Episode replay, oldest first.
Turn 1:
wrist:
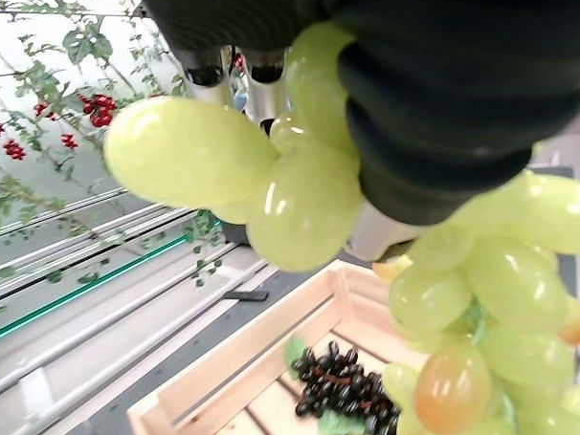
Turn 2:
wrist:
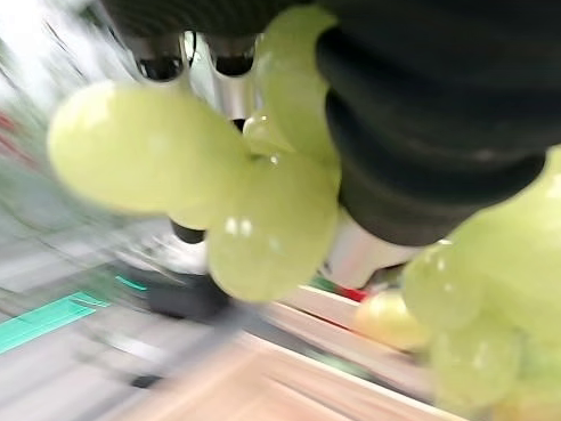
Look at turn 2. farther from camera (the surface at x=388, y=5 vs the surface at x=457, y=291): The surface at x=457, y=291
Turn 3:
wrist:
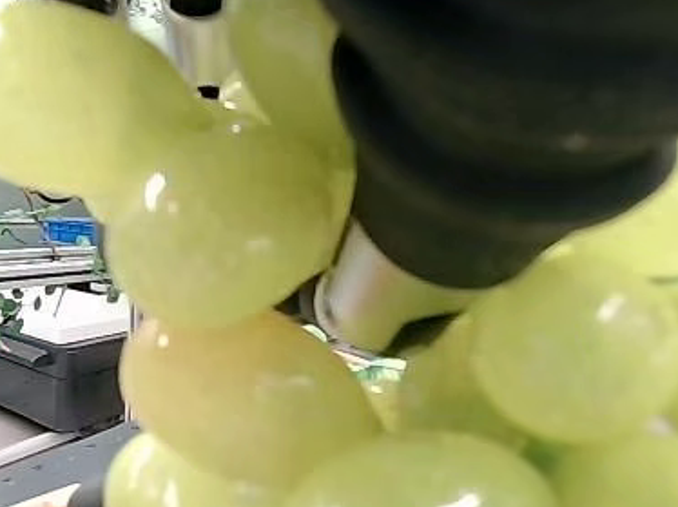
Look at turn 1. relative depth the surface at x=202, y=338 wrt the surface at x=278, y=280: -130 millimeters
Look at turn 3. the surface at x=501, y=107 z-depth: 54 millimeters
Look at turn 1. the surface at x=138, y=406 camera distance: 365 millimeters
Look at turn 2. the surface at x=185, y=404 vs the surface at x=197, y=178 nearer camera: The surface at x=197, y=178
